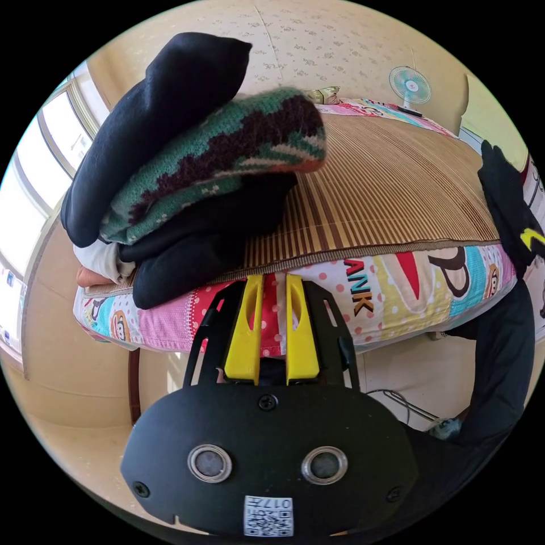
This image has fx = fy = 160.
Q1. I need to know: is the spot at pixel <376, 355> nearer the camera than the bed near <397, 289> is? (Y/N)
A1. N

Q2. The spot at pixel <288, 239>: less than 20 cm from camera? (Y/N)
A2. N

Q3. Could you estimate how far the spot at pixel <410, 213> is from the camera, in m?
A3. Roughly 0.23 m from the viewpoint.

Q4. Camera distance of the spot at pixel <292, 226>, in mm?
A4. Depth: 261 mm.

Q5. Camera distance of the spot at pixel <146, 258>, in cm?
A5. It's 28 cm away.

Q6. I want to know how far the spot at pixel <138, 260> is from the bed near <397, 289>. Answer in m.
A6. About 0.51 m.

